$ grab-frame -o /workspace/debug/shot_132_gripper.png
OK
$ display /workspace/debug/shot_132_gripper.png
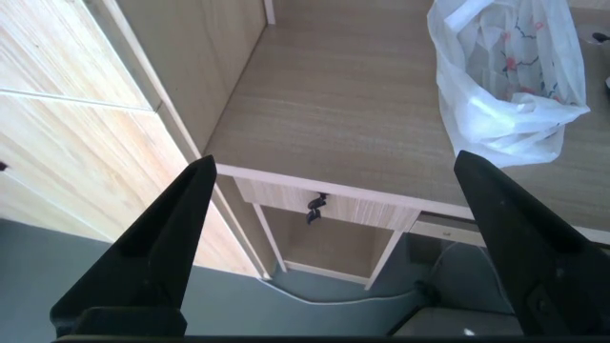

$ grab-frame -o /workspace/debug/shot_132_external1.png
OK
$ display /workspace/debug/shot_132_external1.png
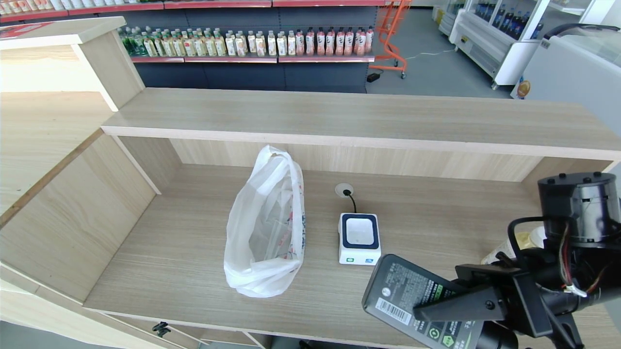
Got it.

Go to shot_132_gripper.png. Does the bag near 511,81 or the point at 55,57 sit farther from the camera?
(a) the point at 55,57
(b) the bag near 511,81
b
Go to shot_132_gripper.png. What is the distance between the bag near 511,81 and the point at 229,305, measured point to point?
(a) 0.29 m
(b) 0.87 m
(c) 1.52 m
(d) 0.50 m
b
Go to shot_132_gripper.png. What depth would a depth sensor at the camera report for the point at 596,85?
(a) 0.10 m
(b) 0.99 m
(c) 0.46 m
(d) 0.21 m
c
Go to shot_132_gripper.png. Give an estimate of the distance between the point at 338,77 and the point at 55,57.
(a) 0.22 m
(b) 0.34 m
b
